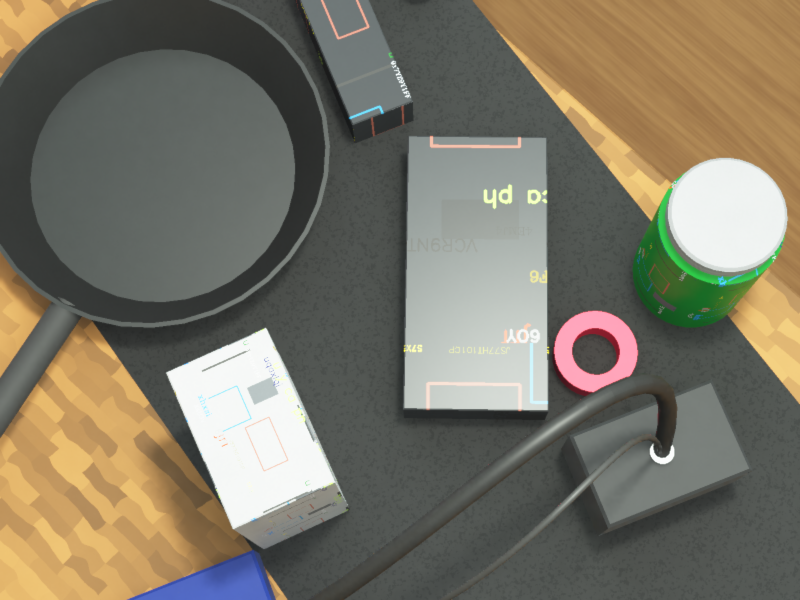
In this photo, of the surface at column 553, row 245 and the box @ column 257, row 441, the more distant one is the surface at column 553, row 245.
The pan @ column 152, row 168 has a depth from the camera of 104.9 cm.
In camera coordinates, the surface at column 683, row 466 has a depth of 93.2 cm.
Measured from the camera, the surface at column 9, row 128 is 103.3 cm away.
The actual distance between the pan @ column 152, row 168 and the box @ column 257, row 441 is close to 28.2 cm.
Looking through the camera, the surface at column 603, row 485 is about 93.0 cm away.
The distance of the surface at column 603, row 485 from the surface at column 412, row 221 is about 21.7 cm.
